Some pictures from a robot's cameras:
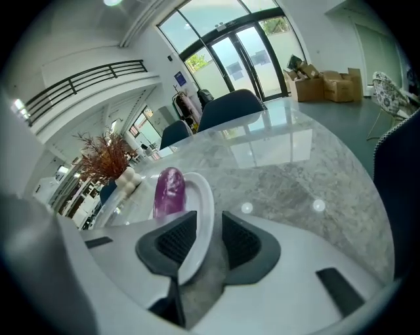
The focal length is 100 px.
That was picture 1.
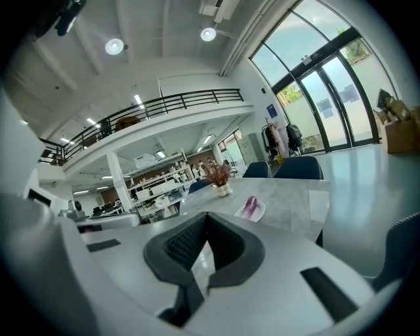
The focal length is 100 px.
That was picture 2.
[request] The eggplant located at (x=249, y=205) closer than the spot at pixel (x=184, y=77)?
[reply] yes
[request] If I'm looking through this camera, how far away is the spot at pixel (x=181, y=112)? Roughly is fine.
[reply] 2.8 m
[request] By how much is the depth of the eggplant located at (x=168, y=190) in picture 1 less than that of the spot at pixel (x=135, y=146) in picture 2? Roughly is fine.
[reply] 3.2 m
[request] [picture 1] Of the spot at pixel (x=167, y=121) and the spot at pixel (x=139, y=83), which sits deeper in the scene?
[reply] the spot at pixel (x=167, y=121)
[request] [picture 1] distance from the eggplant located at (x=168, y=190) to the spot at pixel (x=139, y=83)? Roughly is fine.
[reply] 3.9 m
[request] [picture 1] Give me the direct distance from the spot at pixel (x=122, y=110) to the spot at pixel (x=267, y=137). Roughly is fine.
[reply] 5.4 m
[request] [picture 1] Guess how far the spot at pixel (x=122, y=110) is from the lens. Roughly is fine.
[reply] 3.2 m
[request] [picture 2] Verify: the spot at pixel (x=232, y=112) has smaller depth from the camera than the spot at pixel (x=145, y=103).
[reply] no
